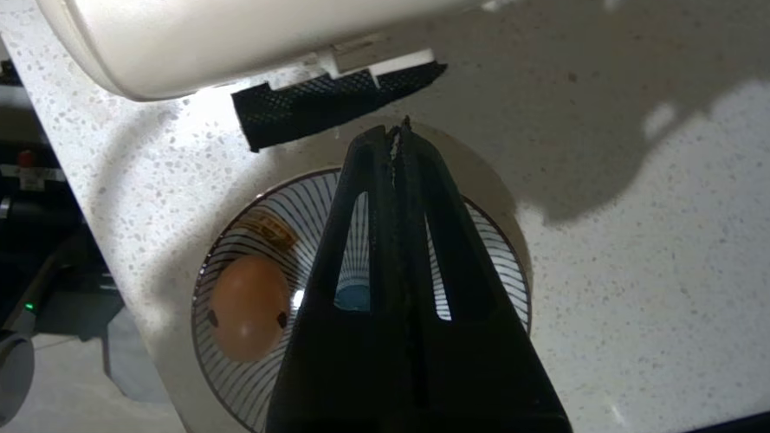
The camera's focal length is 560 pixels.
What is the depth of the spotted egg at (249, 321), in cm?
28.8
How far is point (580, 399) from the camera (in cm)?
34.2
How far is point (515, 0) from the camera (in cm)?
28.2
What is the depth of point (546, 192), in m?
0.308
